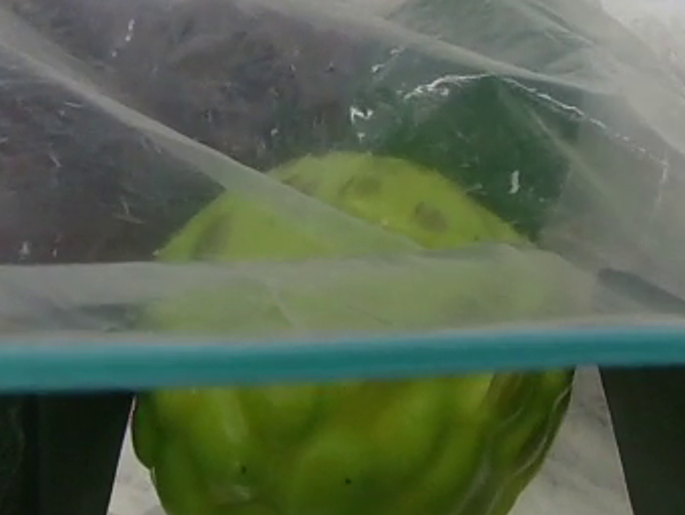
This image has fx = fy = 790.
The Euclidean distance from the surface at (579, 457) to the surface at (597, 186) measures 7.8 centimetres.
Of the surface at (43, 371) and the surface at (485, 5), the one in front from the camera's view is the surface at (43, 371).
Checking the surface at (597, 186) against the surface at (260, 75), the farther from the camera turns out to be the surface at (260, 75).
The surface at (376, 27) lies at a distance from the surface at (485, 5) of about 3.4 centimetres.
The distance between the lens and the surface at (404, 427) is 11.5 centimetres.
